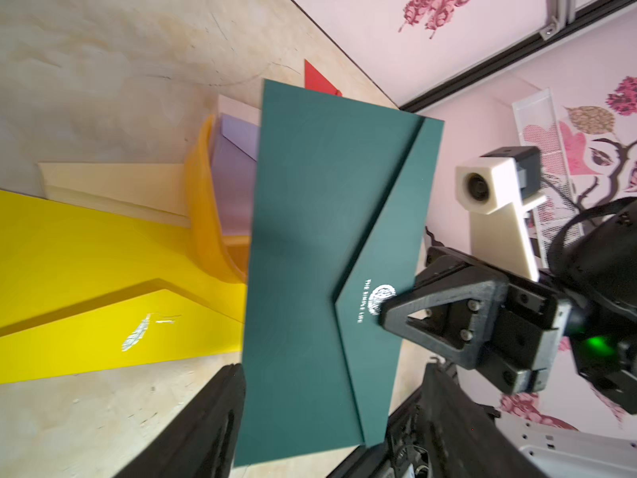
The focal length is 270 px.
### Robot, is the shallow yellow-orange plastic storage box at (203, 215) under 0.4 meters from your finger tips?
Yes.

